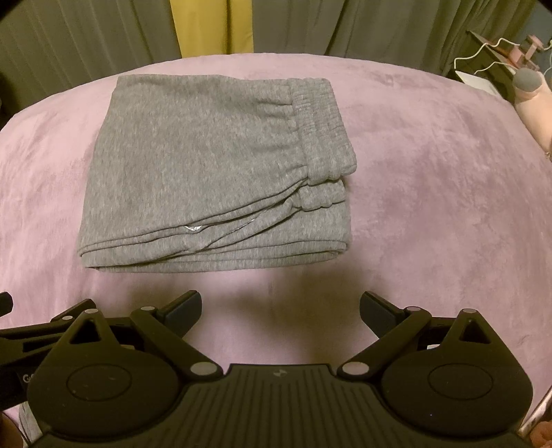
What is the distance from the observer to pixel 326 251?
274 millimetres

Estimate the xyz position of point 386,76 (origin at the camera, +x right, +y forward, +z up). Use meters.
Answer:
(0.213, 0.411, 0.322)

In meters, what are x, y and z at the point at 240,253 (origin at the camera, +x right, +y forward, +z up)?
(-0.041, 0.264, -0.016)

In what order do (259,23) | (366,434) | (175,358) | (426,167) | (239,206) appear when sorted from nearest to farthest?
(366,434) < (175,358) < (239,206) < (426,167) < (259,23)

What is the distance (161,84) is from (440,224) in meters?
0.421

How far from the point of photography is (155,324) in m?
0.078

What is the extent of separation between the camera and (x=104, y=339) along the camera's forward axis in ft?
0.199

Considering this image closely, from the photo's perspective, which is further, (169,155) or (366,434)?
(169,155)

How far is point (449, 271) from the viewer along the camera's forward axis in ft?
0.931

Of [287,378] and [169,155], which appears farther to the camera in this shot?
[169,155]

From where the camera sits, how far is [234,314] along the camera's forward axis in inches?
10.24

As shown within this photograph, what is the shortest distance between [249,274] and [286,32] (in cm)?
107.3

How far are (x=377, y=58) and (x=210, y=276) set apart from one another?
126.5 centimetres

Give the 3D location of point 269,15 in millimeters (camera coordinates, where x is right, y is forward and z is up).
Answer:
(-42, 756, 898)

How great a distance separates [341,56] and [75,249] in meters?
1.252

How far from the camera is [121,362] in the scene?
0.053 m

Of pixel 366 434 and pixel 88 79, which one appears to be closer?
pixel 366 434

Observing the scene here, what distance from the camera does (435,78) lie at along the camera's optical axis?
0.427 meters

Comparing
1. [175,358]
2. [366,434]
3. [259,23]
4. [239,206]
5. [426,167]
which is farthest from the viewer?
[259,23]

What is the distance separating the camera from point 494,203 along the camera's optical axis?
0.318 metres

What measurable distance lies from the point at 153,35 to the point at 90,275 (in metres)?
1.086

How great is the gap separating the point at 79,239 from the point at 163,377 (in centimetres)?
26.9

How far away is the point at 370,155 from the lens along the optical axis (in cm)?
33.1
